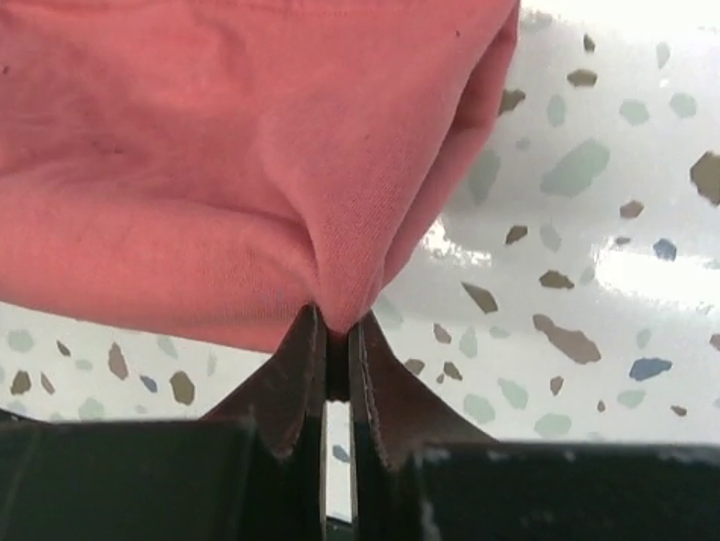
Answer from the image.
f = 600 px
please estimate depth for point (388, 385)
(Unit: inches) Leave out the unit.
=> 3.7
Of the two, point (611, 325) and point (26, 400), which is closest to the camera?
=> point (611, 325)
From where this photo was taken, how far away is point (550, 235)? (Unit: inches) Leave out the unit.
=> 9.5
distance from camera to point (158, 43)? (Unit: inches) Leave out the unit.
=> 9.5
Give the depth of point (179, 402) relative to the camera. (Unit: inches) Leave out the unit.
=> 12.5
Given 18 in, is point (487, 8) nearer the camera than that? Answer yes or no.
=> Yes.
